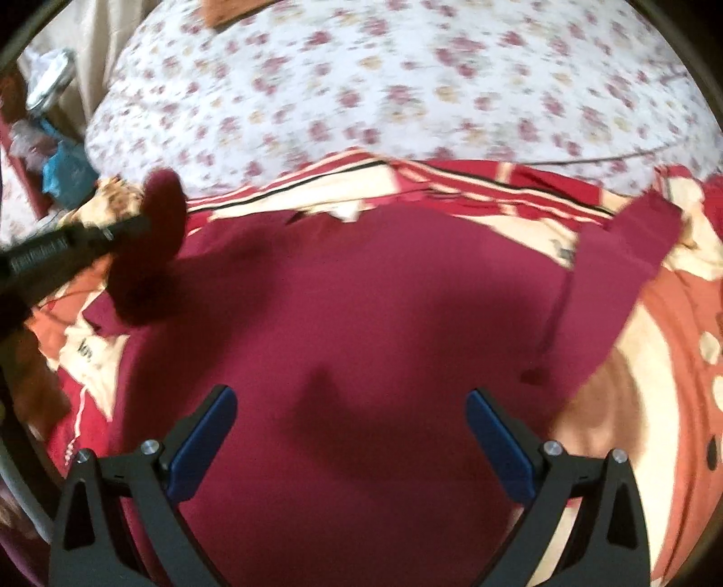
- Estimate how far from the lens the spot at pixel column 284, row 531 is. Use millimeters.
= 115
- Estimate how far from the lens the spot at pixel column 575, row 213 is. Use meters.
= 0.230
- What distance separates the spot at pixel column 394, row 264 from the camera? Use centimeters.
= 21.7
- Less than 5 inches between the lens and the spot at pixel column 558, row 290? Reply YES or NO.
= NO.
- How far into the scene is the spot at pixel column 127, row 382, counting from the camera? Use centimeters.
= 19.2
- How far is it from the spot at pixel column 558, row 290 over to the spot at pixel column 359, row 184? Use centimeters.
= 24.4
